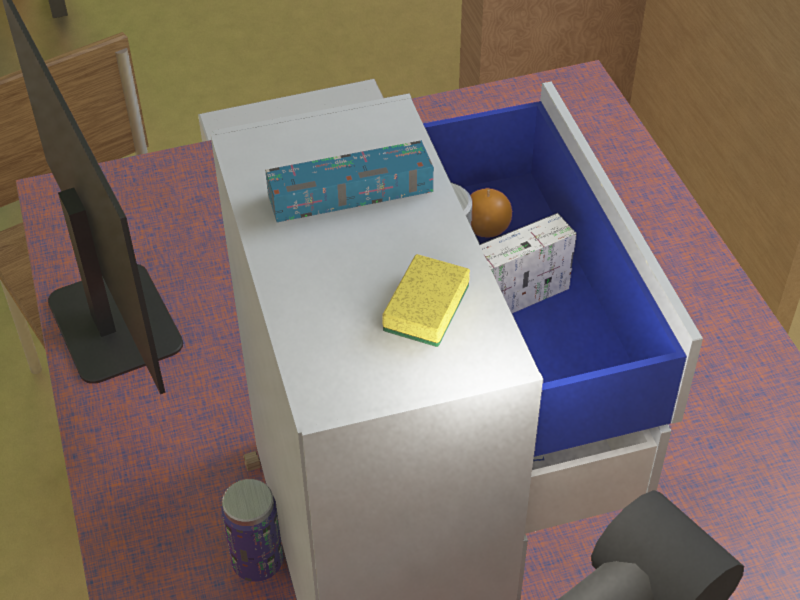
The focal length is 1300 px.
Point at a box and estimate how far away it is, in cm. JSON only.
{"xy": [349, 181], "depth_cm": 139.3}
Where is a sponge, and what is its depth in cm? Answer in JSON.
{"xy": [426, 300], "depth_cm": 129.2}
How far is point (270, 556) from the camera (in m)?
1.760
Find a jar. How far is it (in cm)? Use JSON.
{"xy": [252, 530], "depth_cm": 169.7}
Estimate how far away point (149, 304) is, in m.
2.135
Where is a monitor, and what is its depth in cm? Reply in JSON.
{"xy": [94, 244], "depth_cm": 195.9}
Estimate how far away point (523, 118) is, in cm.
160.2
